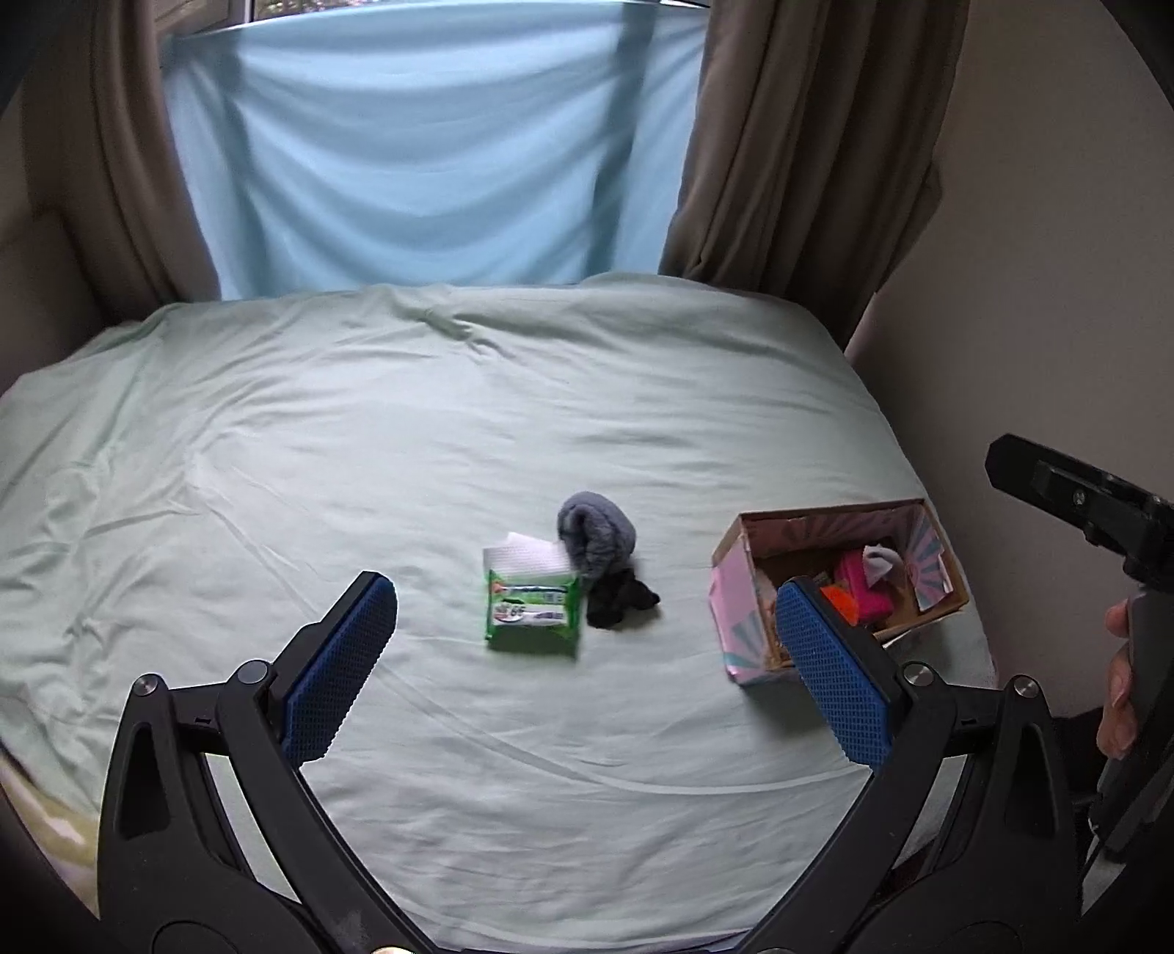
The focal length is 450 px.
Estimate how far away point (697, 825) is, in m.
0.356
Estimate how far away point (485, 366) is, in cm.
74.4
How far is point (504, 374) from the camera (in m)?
0.740
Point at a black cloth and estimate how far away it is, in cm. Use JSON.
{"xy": [619, 599], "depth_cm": 51.0}
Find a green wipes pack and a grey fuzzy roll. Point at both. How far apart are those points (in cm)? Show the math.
Green wipes pack: pixel (532, 606), depth ≈ 47.6 cm
Grey fuzzy roll: pixel (596, 540), depth ≈ 50.7 cm
Difference in the image plane ≈ 9.9 cm
Depth difference = 50.7 - 47.6 = 3.1 cm
Straight-line distance = √(difference in the image plane² + depth difference²) = √(9.9² + 3.1²) = 10.4 cm
